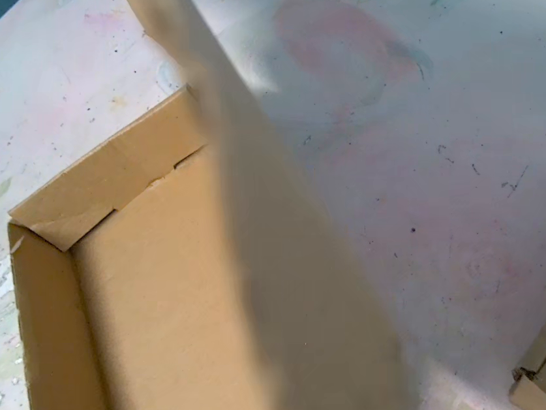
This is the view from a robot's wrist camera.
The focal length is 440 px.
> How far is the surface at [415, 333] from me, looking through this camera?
26.0 cm
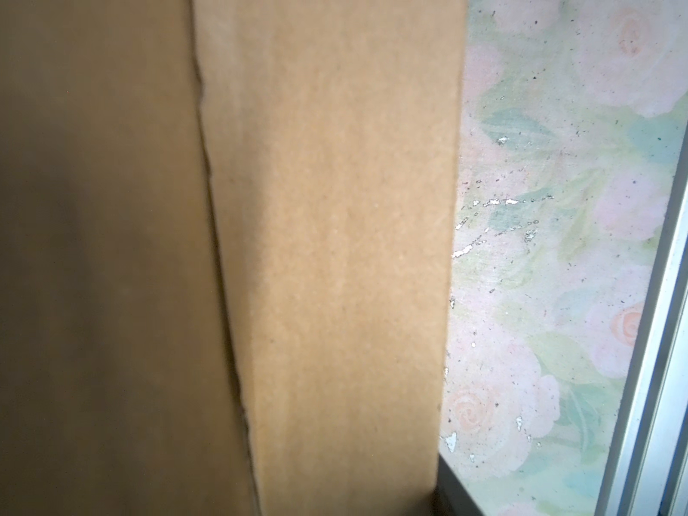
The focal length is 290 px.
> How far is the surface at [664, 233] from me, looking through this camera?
21.3 cm
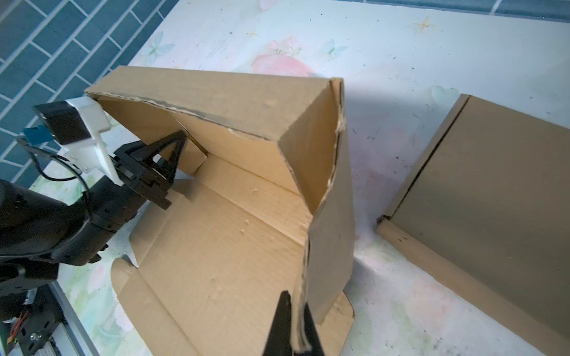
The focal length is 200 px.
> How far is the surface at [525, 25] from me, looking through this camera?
29.1 cm
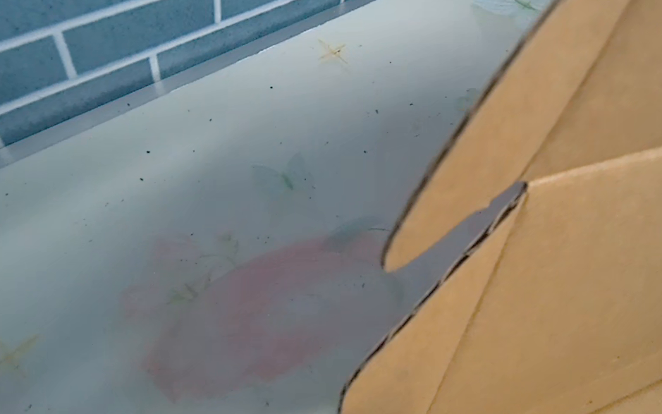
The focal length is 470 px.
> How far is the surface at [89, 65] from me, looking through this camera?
38.2 cm
